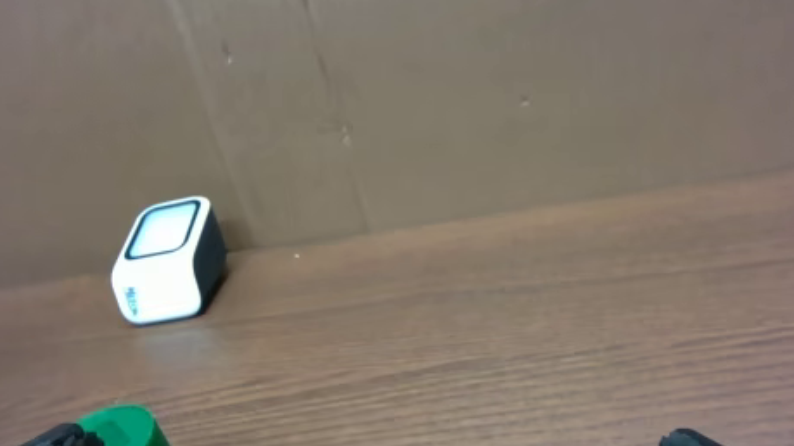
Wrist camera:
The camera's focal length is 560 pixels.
If this photo were printed on thin paper, held up to a light and viewed from the back, on which side would the white barcode scanner be: left or right?
Answer: Right
If the white barcode scanner were pushed directly toward the centre of the photo, which way would it move in the image, left or right?
Answer: Right
